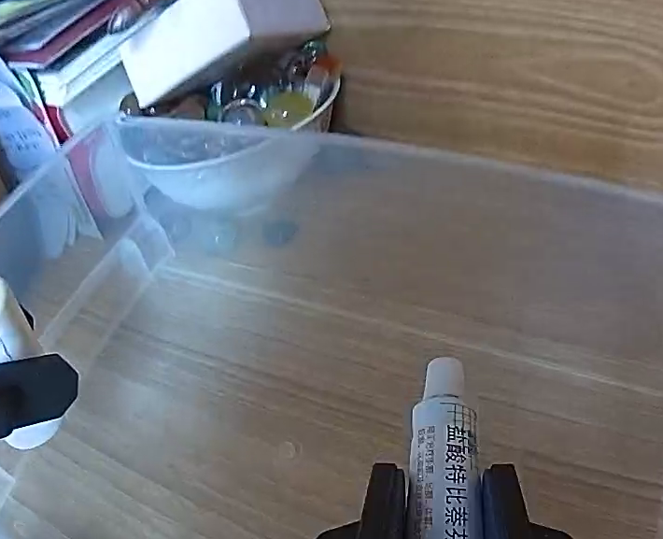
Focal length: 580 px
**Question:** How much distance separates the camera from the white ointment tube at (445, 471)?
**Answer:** 10.9 cm

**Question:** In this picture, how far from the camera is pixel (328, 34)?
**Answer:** 28.2 cm

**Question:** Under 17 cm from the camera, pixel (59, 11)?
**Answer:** No

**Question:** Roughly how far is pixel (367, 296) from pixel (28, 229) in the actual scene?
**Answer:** 14.1 cm

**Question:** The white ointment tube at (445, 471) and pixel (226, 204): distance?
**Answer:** 16.3 cm

